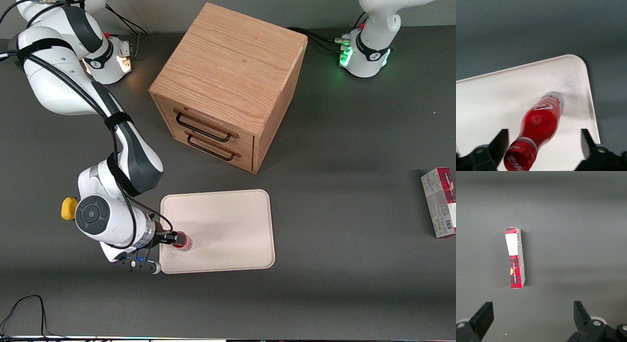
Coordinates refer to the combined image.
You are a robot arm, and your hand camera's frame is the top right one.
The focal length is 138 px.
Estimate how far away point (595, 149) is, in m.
0.099
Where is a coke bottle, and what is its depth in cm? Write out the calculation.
Pixel: (540, 124)
Endpoints: (520, 125), (549, 140)
Size in pixels = sqrt((549 - 520)^2 + (140 - 125)^2) = 33 px
Real size ≈ 4.0 cm
Distance = focal length * real size / size in pixels = 138 * 4.0 / 33 = 16.7 cm
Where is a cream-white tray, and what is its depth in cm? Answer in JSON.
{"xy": [489, 95], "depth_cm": 32.3}
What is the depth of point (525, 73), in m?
0.300
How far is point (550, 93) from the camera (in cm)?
28.8
